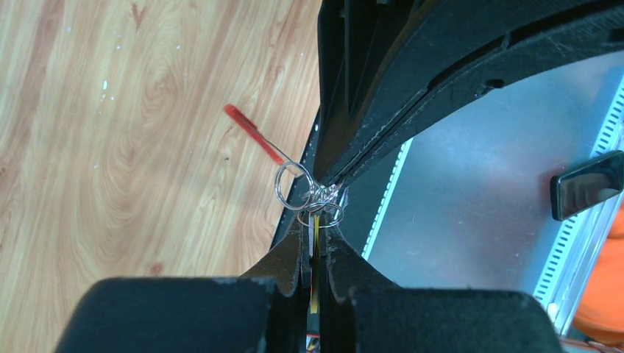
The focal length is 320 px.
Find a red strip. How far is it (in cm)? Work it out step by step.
Location: (232, 112)
Edge pixels: (226, 105), (283, 162)
Span in pixels = √((283 − 226)² + (162 − 105)²) = 81 px
True span ≈ 8.9 cm
Depth = focal length × true span / span in pixels = 320 × 8.9 / 81 = 35.2 cm
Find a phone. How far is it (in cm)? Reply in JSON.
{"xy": [588, 184], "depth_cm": 52.3}
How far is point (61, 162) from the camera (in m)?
0.31
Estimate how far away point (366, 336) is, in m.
0.03
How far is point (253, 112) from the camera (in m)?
0.35
